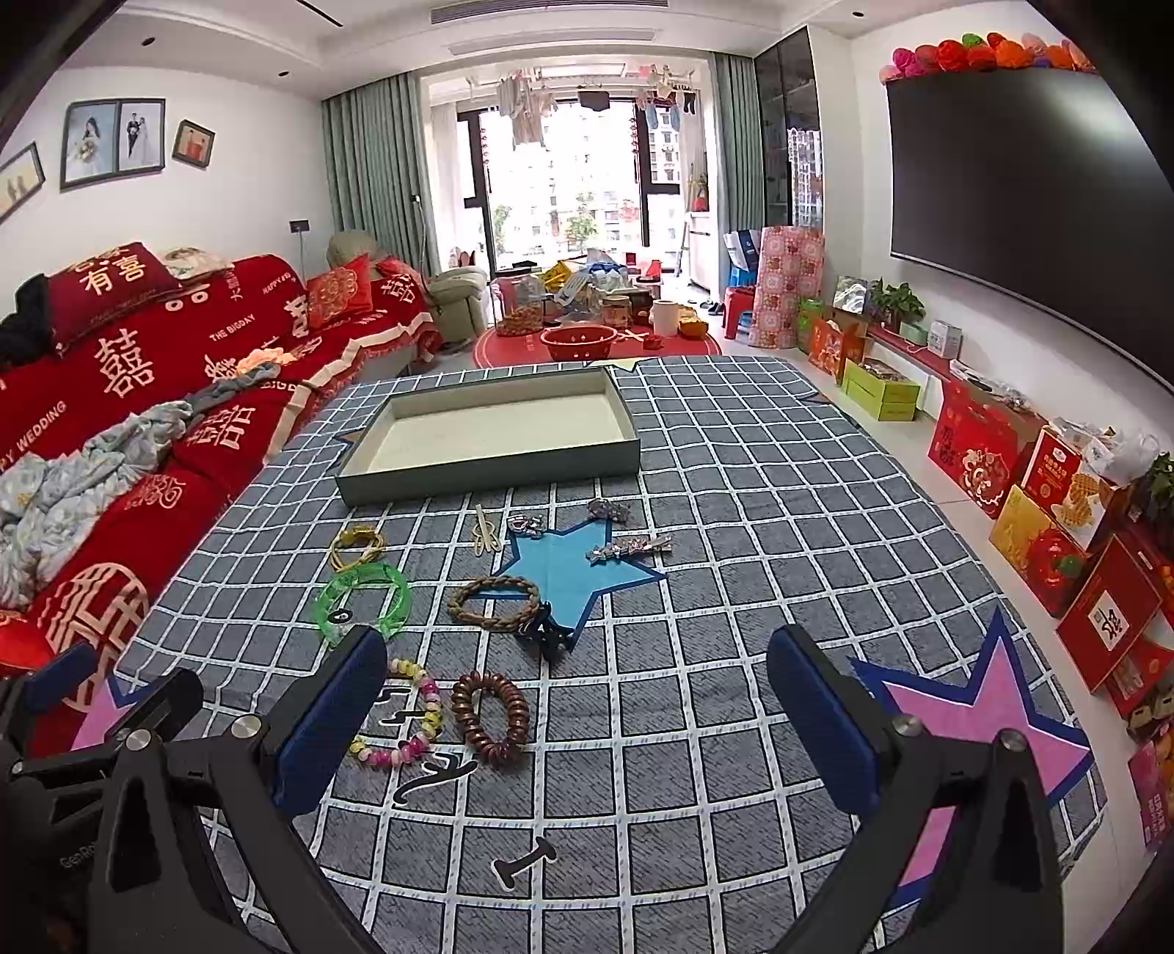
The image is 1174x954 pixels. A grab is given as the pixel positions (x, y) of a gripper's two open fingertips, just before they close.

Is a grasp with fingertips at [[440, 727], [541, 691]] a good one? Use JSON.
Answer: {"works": true}

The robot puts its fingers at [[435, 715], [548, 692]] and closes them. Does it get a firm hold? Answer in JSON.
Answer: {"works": true}

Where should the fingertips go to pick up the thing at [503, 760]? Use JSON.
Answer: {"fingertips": [[441, 732], [547, 700]]}

